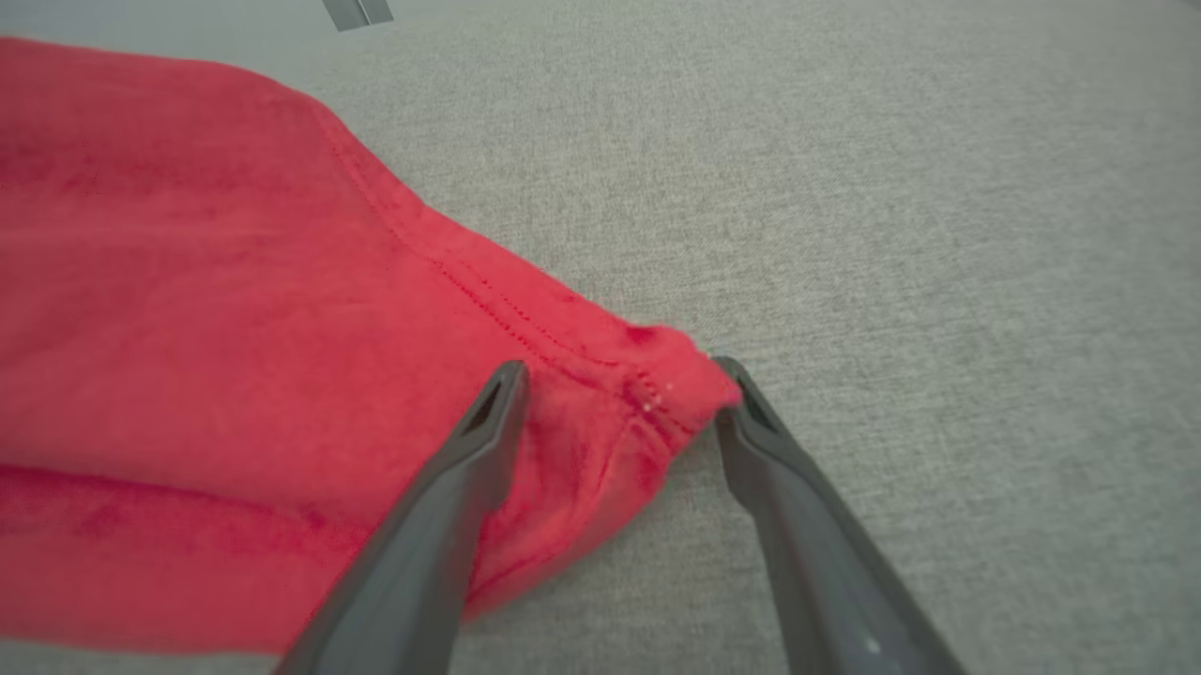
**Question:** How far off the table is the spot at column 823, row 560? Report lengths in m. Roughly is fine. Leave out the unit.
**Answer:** 0.02

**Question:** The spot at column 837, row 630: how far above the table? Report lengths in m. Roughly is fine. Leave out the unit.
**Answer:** 0.03

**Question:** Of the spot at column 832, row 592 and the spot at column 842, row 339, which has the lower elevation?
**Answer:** spot at column 842, row 339

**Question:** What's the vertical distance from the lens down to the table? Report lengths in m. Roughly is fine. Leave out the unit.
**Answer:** 0.09

